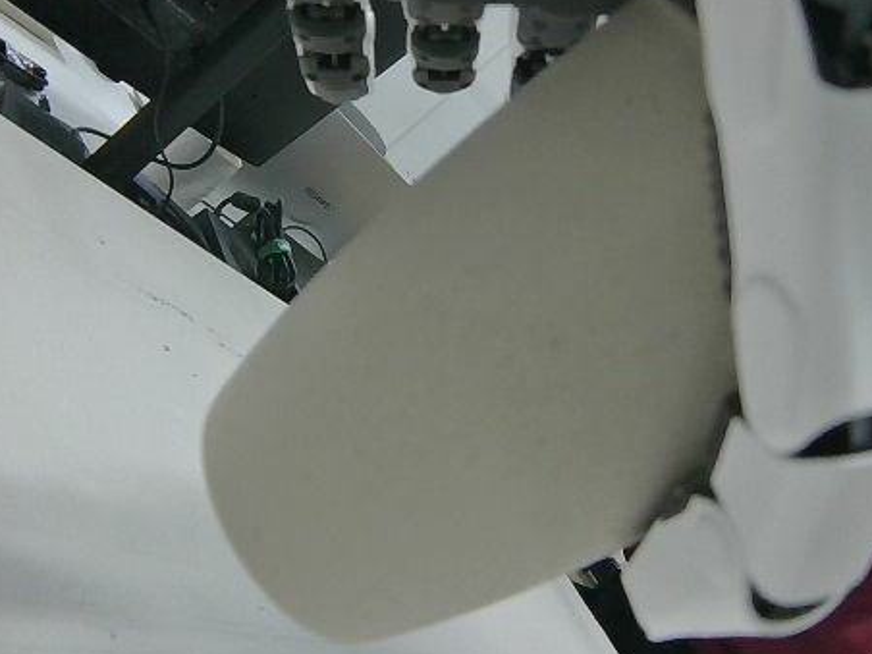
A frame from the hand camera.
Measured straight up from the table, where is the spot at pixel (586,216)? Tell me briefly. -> It's 8.5 inches up.
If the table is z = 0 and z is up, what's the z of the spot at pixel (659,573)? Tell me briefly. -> Its height is 7.6 inches.
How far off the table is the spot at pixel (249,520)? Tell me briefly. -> It's 5.8 inches up.
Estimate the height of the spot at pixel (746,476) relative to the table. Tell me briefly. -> It's 8.2 inches up.
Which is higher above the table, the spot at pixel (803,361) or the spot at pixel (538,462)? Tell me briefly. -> It's the spot at pixel (803,361).
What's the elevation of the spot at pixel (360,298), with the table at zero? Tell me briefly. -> It's 7.3 inches up.
